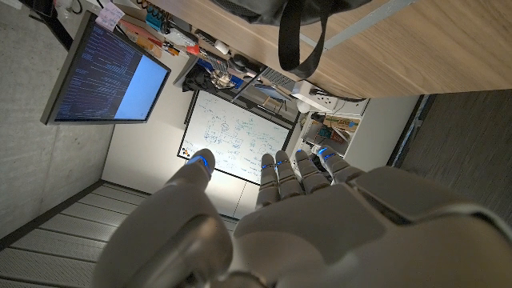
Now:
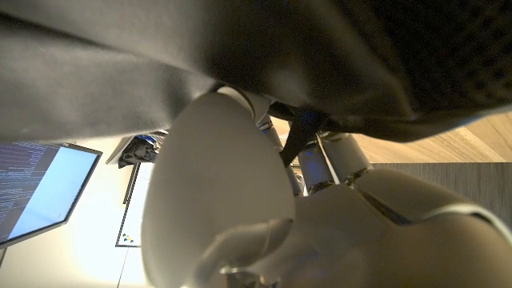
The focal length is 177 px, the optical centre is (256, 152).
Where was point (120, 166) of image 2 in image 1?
[183, 90]
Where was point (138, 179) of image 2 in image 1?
[195, 106]
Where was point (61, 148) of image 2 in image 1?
[143, 56]
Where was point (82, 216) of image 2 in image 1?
[155, 127]
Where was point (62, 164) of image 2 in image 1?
[144, 71]
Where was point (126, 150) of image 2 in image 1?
[189, 74]
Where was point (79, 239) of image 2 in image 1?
[153, 144]
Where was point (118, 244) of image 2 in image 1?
[178, 154]
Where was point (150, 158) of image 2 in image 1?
[206, 87]
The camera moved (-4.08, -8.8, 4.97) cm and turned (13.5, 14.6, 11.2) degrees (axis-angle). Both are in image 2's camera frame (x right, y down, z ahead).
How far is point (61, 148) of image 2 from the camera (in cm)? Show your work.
Same point in image 1: (143, 56)
Lens distortion: small, but non-square pixels can throw off triangulation
Depth by eye ~ 69.1 cm
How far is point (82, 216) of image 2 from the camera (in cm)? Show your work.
Same point in image 1: (155, 127)
Lens distortion: small, but non-square pixels can throw off triangulation
Depth by eye ~ 171.2 cm
